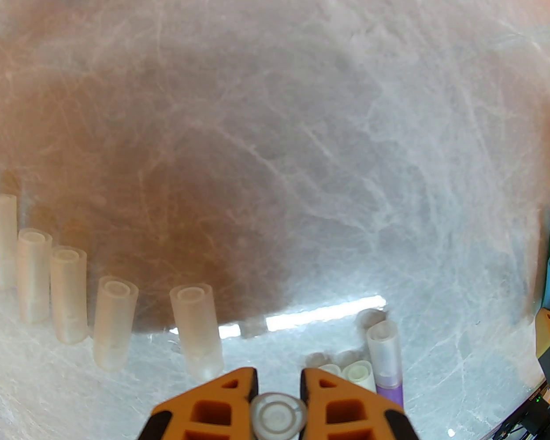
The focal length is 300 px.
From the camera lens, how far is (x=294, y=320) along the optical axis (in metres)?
0.116

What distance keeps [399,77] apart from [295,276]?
93 mm

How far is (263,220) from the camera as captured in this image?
0.344 feet

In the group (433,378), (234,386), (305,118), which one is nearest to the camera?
(234,386)

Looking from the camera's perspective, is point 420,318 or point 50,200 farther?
point 420,318

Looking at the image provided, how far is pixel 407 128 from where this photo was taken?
11.0cm

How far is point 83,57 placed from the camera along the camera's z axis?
0.077 m

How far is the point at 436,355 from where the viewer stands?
0.145 meters

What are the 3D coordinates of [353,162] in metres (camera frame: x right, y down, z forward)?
(0.030, -0.022, 0.108)

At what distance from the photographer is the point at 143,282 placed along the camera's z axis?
0.100 m

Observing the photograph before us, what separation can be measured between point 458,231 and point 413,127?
0.058 m

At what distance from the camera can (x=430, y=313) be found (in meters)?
0.134

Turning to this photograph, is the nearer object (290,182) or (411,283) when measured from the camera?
(290,182)

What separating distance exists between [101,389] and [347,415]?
0.373 feet

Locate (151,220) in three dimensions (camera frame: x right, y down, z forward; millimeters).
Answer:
(-43, 0, 96)

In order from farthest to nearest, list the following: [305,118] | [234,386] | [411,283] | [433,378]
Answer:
[433,378], [411,283], [305,118], [234,386]

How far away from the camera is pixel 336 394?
0.068 m

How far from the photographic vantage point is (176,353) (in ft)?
0.356

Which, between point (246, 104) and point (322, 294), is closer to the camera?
point (246, 104)

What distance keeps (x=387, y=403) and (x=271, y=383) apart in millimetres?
73

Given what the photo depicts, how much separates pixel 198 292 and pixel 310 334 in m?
0.051

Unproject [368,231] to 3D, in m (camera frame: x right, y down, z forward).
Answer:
(0.037, 0.005, 0.115)

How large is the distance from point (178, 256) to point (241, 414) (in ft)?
0.196
